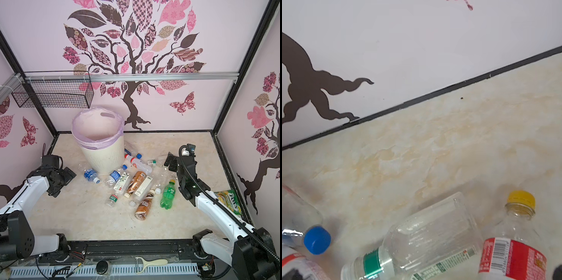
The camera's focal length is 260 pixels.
Input: Between the surface at 460,274 and the surface at 520,11, what's closest to the camera?
Output: The surface at 460,274
Input: Let me know the depth of the back wall @ 389,37.
Output: 0.48 metres
Input: If I drew a straight line from the back wall @ 389,37 to the red-label bottle @ 512,265, how long would it be?
Output: 0.41 metres
Input: What's the spatial distance between the surface at 411,46 and the surface at 371,270?
Output: 0.37 metres
